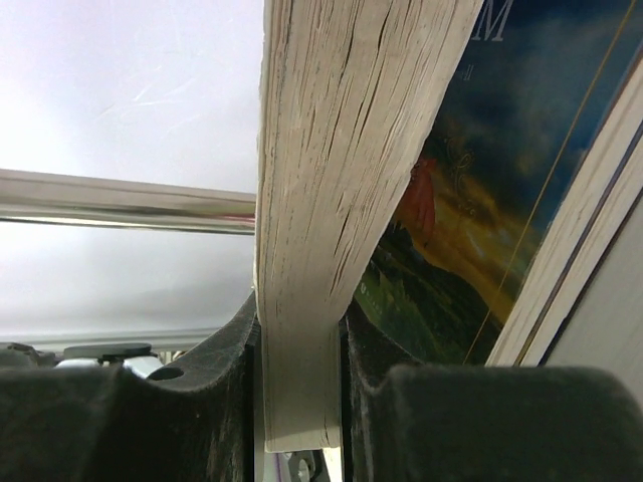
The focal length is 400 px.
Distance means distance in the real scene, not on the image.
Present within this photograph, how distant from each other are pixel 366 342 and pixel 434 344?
0.177ft

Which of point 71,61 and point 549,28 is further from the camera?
point 71,61

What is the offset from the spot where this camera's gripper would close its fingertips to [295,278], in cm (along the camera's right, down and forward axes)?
(-0.1, -1.1, -5.0)

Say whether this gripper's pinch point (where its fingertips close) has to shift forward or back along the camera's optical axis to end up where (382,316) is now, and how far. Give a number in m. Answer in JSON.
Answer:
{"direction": "forward", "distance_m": 0.023}

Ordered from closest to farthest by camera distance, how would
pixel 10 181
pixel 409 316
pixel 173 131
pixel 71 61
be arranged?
pixel 409 316
pixel 10 181
pixel 71 61
pixel 173 131

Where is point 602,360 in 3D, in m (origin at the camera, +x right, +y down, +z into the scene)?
(0.075, 0.032, 0.105)

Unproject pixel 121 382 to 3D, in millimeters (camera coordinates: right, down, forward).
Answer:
(-20, 14, 39)

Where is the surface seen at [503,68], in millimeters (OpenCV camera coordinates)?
(52, -51, 113)

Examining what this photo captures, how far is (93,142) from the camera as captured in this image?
1.659 feet

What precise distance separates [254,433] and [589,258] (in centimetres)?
9.5

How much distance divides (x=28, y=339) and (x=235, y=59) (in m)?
0.636

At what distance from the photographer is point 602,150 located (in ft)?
0.285

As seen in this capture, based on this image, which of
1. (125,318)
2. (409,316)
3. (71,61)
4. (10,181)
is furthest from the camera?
(125,318)

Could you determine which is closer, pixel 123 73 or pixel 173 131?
pixel 123 73

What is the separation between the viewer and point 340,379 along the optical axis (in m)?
0.112

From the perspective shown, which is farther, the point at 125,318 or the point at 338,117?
the point at 125,318

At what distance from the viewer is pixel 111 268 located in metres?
0.658

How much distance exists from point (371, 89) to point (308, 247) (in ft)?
0.127

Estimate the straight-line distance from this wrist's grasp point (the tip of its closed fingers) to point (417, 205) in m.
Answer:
0.054

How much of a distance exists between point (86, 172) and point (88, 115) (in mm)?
85

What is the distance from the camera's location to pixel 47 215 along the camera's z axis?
0.192 m

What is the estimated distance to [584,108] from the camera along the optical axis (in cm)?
8.9

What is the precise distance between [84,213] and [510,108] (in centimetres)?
19.5

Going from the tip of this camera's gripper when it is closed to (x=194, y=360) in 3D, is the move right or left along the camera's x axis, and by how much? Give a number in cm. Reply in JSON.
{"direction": "left", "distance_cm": 2.1}

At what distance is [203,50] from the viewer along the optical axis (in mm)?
461

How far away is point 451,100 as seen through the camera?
0.136 meters

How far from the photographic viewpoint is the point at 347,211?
0.309ft
